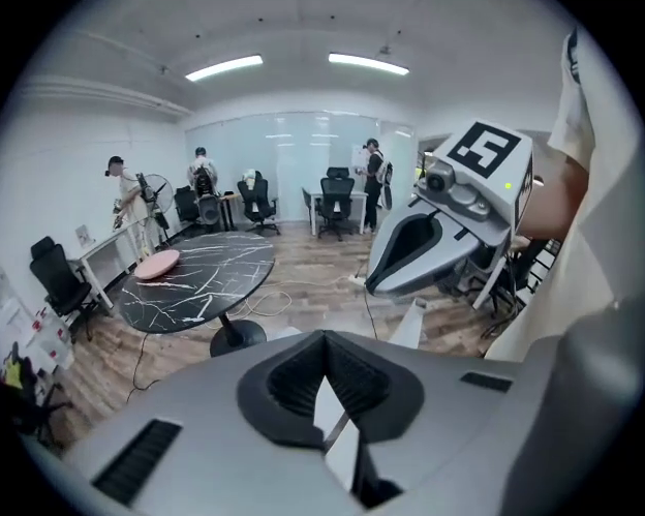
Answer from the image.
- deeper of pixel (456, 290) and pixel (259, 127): pixel (259, 127)
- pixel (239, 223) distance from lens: 10.8 ft
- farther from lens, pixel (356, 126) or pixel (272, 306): pixel (356, 126)
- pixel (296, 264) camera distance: 6.4 ft
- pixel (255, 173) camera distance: 6.8 ft
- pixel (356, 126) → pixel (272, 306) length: 11.9 ft
